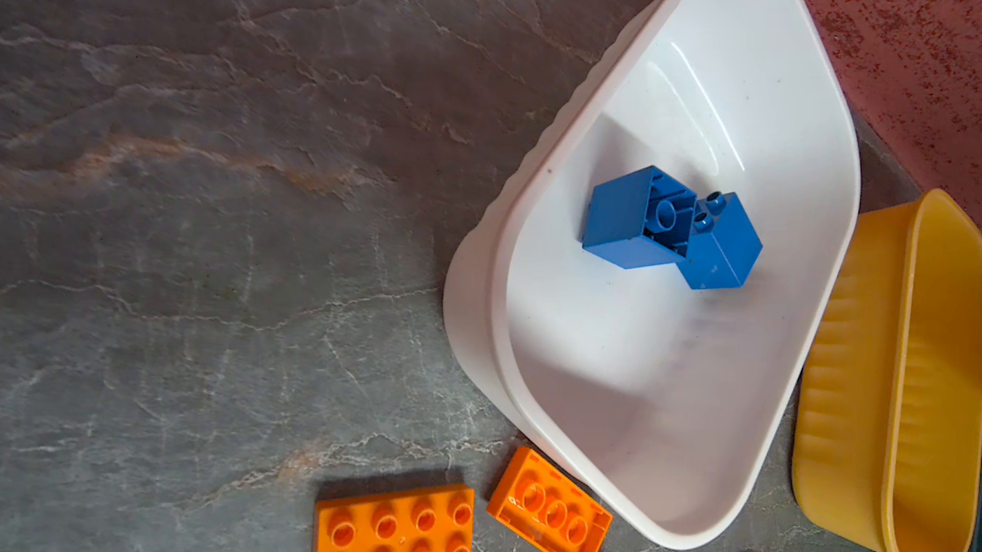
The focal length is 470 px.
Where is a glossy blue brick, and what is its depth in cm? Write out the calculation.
Location: (640, 213)
Edge pixels: (588, 207), (691, 228)
Size in pixels = sqrt((691 - 588)^2 + (228 - 207)^2) = 105 px
Physical size ≈ 4.9 cm
Distance from the camera = focal length * physical size / size in pixels = 470 * 4.9 / 105 = 21.9 cm
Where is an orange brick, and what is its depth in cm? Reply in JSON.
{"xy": [388, 539], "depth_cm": 17.8}
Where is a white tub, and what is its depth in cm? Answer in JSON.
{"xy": [640, 373], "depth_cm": 26.5}
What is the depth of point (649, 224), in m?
0.21
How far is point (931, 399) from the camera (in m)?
0.40
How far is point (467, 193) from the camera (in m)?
0.21
